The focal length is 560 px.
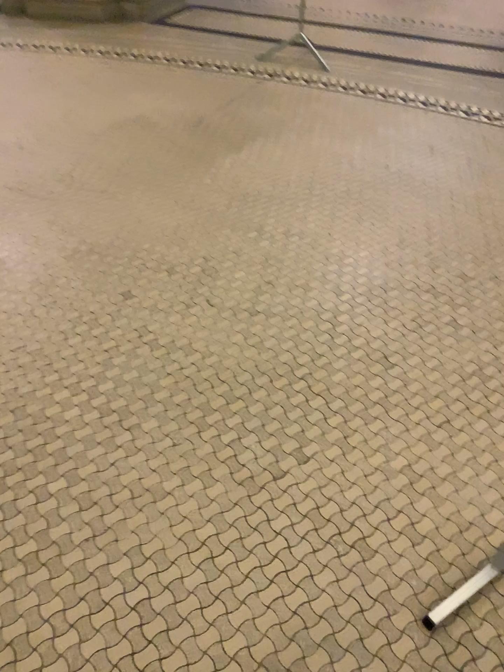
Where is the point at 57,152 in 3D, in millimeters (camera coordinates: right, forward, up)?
(-962, 2771, 879)

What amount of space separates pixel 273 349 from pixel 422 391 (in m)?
0.47

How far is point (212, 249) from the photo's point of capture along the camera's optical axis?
217 cm

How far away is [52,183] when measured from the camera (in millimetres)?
2529

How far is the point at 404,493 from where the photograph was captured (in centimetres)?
139

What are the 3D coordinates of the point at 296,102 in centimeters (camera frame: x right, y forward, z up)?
(27, 333, 136)

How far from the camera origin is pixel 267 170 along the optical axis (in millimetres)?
2660

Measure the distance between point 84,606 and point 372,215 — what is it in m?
1.83

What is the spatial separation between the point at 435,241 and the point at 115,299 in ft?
4.20

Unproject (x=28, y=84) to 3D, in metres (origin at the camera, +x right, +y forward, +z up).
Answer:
(-1.38, 3.47, 1.53)

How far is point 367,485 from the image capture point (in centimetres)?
140

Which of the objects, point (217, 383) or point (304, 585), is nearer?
point (304, 585)

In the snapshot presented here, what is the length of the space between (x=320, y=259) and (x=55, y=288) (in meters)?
0.98

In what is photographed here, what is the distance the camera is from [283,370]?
5.57 ft

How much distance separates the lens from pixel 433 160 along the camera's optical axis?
279 cm

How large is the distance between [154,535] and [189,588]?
149mm

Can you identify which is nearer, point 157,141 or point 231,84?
point 157,141

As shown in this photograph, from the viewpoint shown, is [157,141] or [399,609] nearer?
[399,609]

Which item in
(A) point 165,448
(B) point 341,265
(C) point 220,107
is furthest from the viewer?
(C) point 220,107

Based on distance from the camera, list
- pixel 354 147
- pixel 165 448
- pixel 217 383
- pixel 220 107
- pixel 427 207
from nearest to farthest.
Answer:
pixel 165 448, pixel 217 383, pixel 427 207, pixel 354 147, pixel 220 107

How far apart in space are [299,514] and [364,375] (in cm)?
51

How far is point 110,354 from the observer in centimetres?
173

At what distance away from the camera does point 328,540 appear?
1292mm
